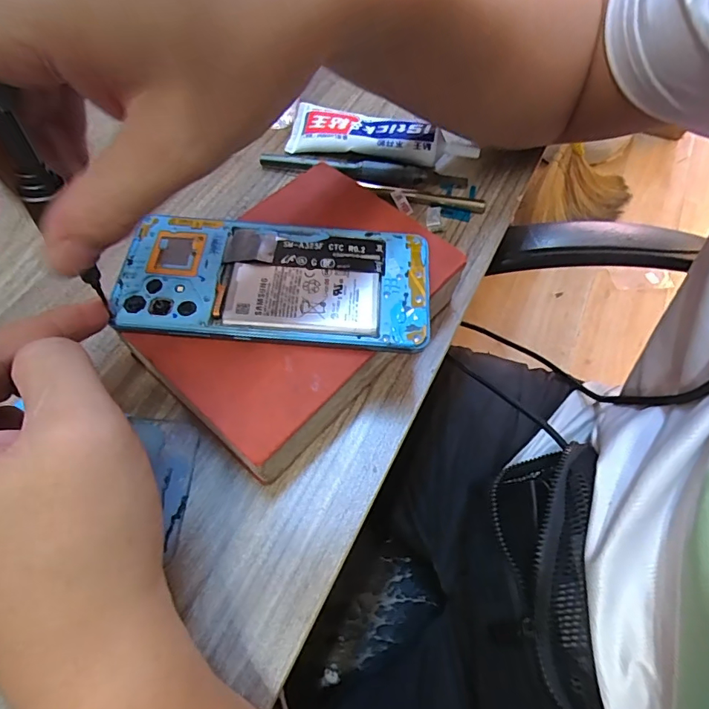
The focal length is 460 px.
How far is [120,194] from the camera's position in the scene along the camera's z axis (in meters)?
0.151

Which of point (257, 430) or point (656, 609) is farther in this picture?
point (656, 609)

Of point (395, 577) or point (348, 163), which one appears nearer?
point (348, 163)

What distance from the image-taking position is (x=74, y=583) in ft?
0.446

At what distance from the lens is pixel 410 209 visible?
0.324 m

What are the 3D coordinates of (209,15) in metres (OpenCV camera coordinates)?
(-0.041, -0.096, 0.131)

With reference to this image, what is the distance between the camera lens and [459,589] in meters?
0.351

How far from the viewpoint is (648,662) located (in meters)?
0.235

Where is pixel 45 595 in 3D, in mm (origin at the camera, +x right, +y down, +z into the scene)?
(-89, 70, 133)

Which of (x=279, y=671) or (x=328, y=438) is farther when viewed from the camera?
(x=328, y=438)

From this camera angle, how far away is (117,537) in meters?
0.144

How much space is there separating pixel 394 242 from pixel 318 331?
0.227 feet

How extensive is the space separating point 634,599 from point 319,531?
0.173 metres

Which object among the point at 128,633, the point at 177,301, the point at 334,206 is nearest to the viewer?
the point at 128,633

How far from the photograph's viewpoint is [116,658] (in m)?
0.140

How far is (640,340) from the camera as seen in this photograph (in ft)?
3.763

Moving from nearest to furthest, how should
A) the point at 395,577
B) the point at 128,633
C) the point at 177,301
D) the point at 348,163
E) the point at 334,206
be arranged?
the point at 128,633 < the point at 177,301 < the point at 334,206 < the point at 348,163 < the point at 395,577

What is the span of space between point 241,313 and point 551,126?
23.8cm

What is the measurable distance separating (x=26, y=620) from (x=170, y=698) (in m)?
0.049

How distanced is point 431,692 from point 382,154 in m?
0.402

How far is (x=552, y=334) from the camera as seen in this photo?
116.7 centimetres

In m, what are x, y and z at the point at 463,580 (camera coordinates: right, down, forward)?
(0.083, 0.172, 0.352)

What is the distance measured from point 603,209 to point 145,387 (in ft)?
4.914
